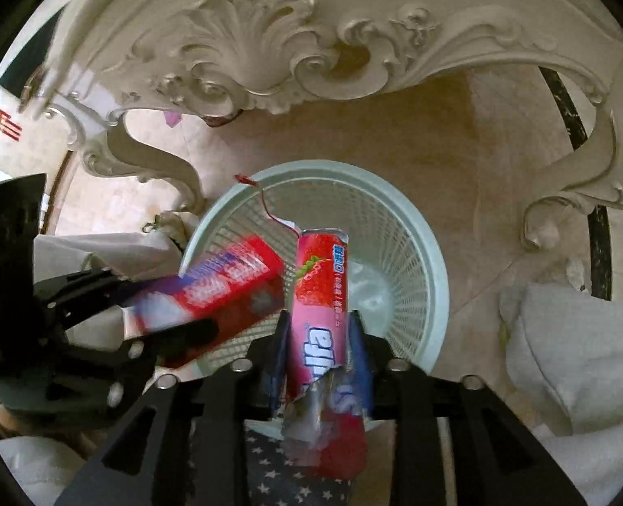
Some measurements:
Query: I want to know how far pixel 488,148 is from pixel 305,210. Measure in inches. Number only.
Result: 16.1
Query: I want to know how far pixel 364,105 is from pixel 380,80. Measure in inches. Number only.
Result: 15.9
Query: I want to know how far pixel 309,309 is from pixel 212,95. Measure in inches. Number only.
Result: 8.1
